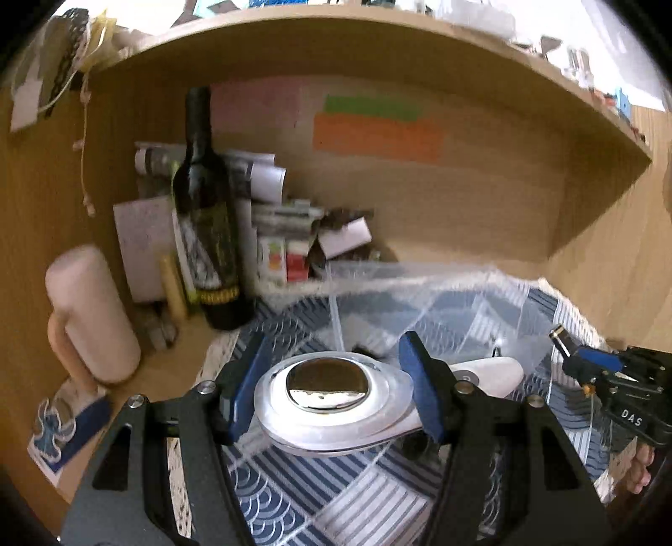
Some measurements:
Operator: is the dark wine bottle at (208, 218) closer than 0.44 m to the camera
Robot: yes
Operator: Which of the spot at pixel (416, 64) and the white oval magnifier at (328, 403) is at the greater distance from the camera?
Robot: spot at pixel (416, 64)
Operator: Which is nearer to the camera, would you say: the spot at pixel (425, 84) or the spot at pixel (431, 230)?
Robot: spot at pixel (425, 84)
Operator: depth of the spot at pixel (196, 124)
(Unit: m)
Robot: 0.200
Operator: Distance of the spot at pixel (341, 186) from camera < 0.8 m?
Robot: yes
